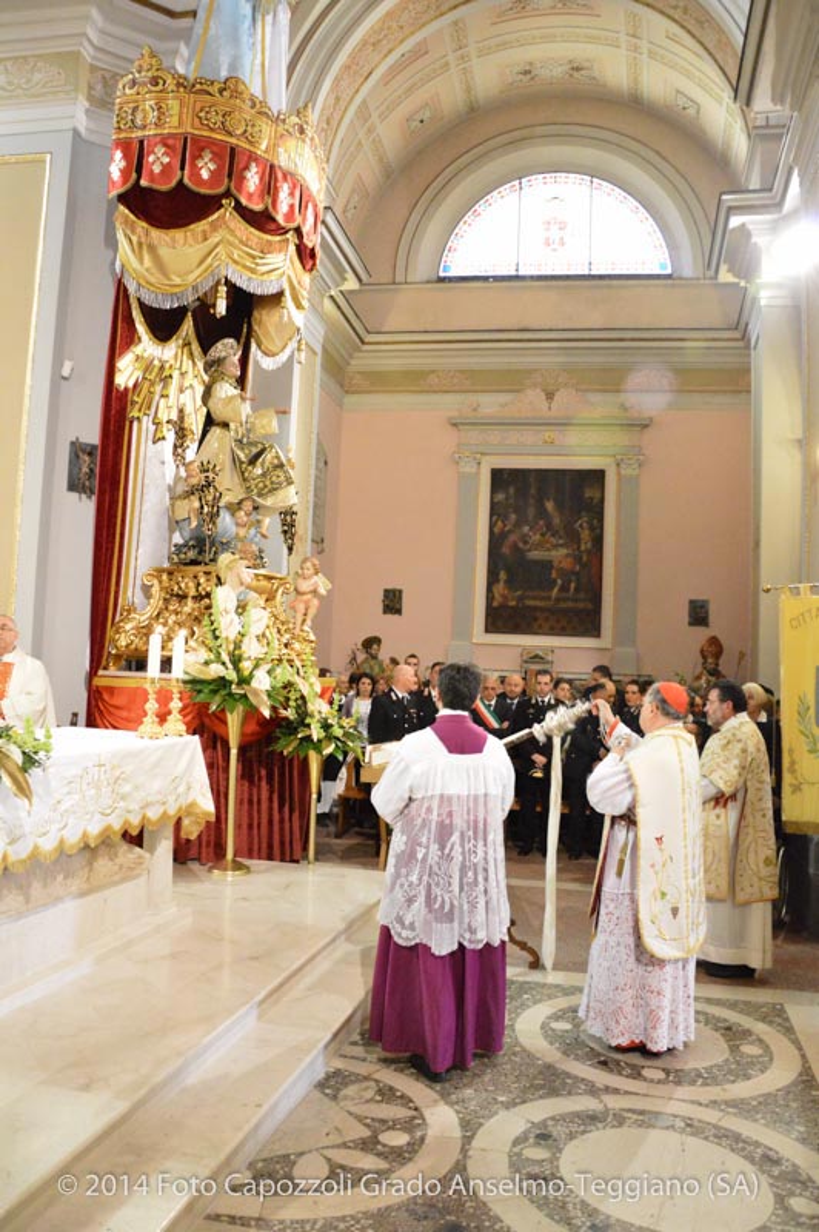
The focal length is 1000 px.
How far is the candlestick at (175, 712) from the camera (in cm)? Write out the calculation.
Opposite edges: (174, 680), (180, 737)
True size ~ 29.1 cm
Apparent size = sqrt((180 - 174)**2 + (737 - 680)**2) = 57 px
Depth = focal length * true size / apparent size = 1000 * 29.1 / 57 = 510.5 cm
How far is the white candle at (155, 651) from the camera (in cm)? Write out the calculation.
Opposite edges: (156, 630), (153, 680)
True size ~ 24.9 cm
Apparent size = sqrt((156 - 153)**2 + (680 - 630)**2) = 50 px
Depth = focal length * true size / apparent size = 1000 * 24.9 / 50 = 498.0 cm
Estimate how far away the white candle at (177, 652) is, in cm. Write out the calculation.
Opposite edges: (180, 630), (176, 680)
True size ~ 25.6 cm
Apparent size = sqrt((180 - 176)**2 + (680 - 630)**2) = 50 px
Depth = focal length * true size / apparent size = 1000 * 25.6 / 50 = 512.0 cm
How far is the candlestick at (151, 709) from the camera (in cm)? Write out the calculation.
Opposite edges: (150, 679), (150, 739)
True size ~ 29.0 cm
Apparent size = 739 - 679 = 60 px
Depth = focal length * true size / apparent size = 1000 * 29.0 / 60 = 483.3 cm
